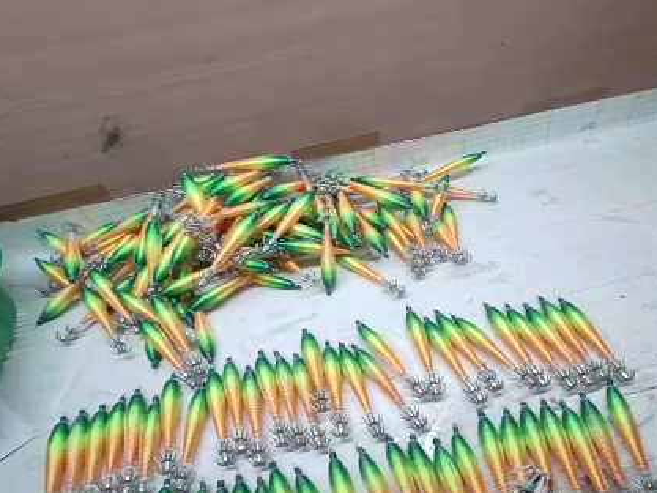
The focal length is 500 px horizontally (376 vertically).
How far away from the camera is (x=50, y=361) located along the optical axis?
1.498 ft

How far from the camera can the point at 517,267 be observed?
1.420ft

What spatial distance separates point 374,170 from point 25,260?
37.9cm

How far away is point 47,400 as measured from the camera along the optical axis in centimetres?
42.3

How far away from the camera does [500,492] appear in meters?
0.280

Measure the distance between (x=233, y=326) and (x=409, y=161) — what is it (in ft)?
0.971

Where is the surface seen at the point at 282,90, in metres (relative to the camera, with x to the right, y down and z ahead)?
(-0.035, -0.173, 0.466)

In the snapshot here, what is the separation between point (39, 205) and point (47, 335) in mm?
164

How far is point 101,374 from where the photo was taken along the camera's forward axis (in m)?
0.428

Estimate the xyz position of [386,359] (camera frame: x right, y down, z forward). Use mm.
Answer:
(47, 119, 375)

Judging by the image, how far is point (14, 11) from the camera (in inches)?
14.91

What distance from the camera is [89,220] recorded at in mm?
533

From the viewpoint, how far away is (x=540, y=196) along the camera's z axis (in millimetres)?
503

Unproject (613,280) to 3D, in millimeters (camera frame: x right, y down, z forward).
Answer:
(249, 39, 403)

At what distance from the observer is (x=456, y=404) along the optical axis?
13.34 inches
